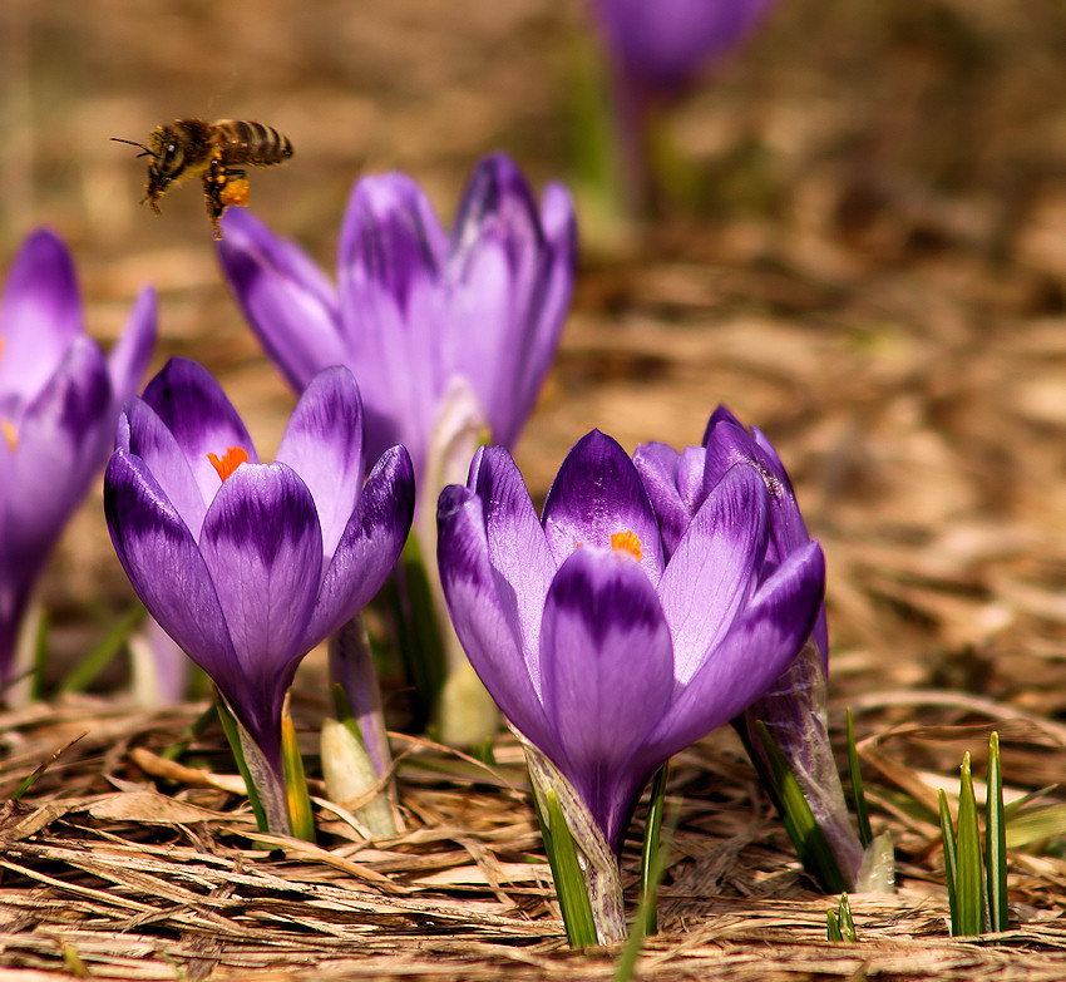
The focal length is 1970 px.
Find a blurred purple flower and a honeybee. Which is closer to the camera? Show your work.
Blurred purple flower: pixel (784, 538), depth: about 16.6 cm
Honeybee: pixel (210, 159), depth: about 19.0 cm
Depths: 16.6 < 19.0
Closer: blurred purple flower
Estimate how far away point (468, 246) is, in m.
0.204
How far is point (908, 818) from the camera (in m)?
0.195
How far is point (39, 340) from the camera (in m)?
0.219
